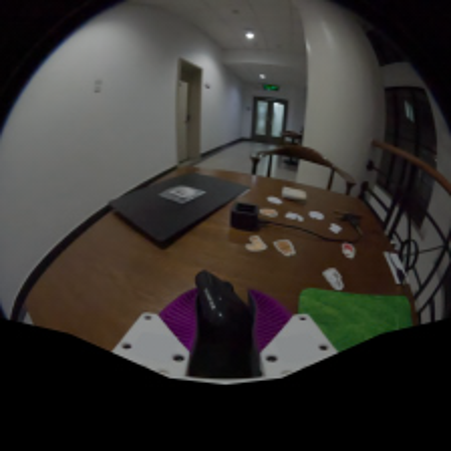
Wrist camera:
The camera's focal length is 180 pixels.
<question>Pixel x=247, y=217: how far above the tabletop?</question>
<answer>~23 mm.</answer>
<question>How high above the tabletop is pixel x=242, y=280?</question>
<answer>~0 mm.</answer>
